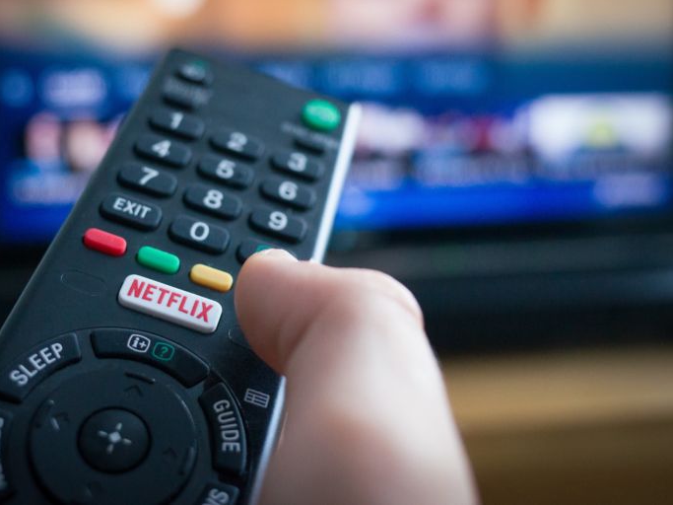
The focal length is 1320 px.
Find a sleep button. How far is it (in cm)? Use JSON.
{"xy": [36, 367], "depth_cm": 19.2}
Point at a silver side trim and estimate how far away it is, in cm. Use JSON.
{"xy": [337, 180], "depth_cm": 22.6}
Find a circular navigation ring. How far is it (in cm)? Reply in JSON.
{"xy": [120, 427], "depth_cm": 18.8}
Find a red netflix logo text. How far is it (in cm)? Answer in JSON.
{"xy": [169, 299], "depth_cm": 20.3}
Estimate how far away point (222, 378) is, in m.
0.20
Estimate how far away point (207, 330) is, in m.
0.20
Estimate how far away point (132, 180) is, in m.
0.22
